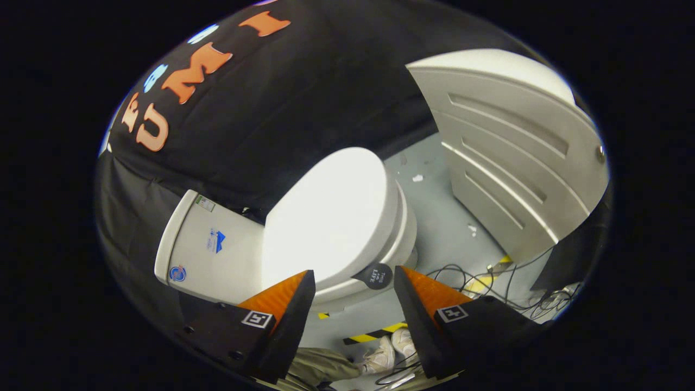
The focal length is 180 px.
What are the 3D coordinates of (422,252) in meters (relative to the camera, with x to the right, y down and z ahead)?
(0.264, 0.219, 0.617)

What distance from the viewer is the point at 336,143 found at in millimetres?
939

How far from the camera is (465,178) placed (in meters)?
0.415

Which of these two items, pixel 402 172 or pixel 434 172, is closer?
pixel 434 172

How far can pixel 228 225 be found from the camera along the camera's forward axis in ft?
1.684

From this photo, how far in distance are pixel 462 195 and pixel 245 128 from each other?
1.033m

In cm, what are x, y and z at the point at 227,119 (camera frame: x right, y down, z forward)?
(-64.2, -48.8, 64.5)

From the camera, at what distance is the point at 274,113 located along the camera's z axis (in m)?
0.711

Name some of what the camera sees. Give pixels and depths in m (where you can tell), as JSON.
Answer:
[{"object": "closed toilet lid", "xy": [332, 216]}, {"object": "tank", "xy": [209, 247], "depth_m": 0.391}]

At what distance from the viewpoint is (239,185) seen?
3.263 feet

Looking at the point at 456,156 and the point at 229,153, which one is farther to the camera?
the point at 229,153

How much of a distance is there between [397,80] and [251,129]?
812mm

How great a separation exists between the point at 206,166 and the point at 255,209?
536mm

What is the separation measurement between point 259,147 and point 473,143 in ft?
3.158

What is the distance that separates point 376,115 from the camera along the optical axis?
0.849 meters

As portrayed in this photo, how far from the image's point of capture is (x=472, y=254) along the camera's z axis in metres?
0.505

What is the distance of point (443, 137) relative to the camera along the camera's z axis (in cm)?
37.1
